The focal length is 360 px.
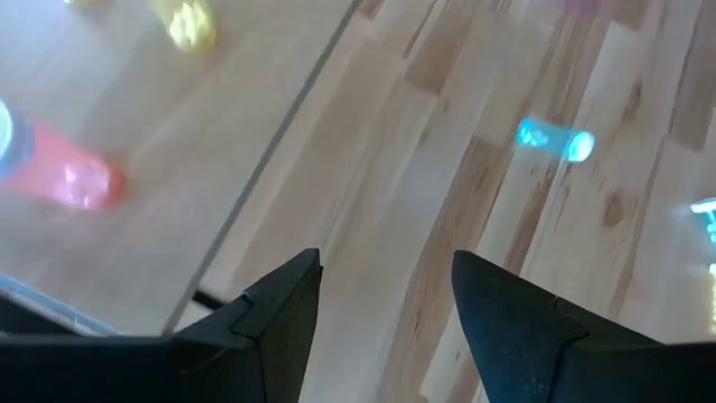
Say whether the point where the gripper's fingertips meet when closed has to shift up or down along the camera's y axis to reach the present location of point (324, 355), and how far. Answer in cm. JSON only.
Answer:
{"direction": "down", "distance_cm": 10.3}

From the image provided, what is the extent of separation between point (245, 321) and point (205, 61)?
0.505 feet

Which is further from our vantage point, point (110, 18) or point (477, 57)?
point (477, 57)

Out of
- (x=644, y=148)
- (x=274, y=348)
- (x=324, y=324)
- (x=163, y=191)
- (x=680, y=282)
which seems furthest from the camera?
(x=644, y=148)

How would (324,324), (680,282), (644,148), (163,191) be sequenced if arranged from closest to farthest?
(163,191), (324,324), (680,282), (644,148)

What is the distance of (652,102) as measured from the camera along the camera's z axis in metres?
0.37

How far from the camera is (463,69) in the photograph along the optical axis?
1.164 ft

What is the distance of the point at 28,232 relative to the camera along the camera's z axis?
152 mm

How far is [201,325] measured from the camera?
0.06 metres

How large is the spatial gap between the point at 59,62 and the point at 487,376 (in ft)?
0.71

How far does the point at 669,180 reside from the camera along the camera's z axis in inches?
13.90

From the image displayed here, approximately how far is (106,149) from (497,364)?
177mm

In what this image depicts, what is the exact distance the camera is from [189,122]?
16.8cm

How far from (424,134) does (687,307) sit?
289mm

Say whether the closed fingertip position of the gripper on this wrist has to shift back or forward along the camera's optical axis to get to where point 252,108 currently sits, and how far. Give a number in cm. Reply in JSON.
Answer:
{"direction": "forward", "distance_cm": 6.3}

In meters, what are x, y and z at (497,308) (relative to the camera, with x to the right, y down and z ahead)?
(0.030, 0.023, 0.080)

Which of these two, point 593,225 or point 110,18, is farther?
point 593,225

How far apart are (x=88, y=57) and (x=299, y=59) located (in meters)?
0.10

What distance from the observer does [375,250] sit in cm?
31.4

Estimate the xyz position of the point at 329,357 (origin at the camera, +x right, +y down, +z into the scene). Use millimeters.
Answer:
(-25, 124, 294)

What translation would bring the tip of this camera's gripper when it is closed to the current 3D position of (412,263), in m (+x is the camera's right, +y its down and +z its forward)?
(0.035, 0.032, 0.205)

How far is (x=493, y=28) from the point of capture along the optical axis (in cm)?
36.8

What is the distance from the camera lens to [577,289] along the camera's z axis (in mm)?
324

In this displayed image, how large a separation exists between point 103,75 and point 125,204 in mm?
64

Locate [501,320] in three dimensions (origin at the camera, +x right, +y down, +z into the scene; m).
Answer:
(0.030, 0.025, 0.078)

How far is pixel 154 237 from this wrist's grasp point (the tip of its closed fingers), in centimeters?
11.0

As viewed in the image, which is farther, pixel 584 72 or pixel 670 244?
pixel 584 72
